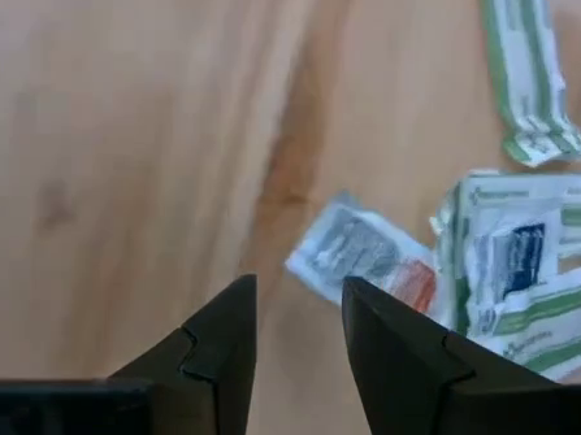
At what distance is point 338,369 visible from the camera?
0.439 feet

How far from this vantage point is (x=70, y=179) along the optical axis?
0.329 ft

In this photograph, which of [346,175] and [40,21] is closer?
[40,21]

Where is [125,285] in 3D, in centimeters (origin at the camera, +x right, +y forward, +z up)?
(-4.3, 10.6, -1.8)

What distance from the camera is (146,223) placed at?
10.8cm

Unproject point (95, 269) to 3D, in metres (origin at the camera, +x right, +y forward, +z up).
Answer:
(-0.050, 0.103, -0.013)

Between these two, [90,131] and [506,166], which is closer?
[90,131]

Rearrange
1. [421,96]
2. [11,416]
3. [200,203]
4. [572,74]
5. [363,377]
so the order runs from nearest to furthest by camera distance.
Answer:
[11,416] → [363,377] → [200,203] → [421,96] → [572,74]

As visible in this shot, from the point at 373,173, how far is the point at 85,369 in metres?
0.101

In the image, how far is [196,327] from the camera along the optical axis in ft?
0.239

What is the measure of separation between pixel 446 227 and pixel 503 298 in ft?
0.115

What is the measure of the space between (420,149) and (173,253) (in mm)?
88

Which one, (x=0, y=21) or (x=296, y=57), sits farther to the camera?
(x=296, y=57)

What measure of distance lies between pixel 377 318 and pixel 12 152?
90 mm

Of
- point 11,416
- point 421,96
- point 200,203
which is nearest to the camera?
point 11,416

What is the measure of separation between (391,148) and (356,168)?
15 mm

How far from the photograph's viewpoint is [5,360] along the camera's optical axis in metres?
0.095

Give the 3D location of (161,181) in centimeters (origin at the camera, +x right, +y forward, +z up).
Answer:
(-3.4, 10.9, 1.0)

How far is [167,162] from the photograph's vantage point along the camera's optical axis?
0.110 m

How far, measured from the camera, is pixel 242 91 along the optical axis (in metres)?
0.118

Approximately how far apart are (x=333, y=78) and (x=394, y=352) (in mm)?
86

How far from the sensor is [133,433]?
34 millimetres

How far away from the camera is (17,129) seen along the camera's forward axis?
95mm
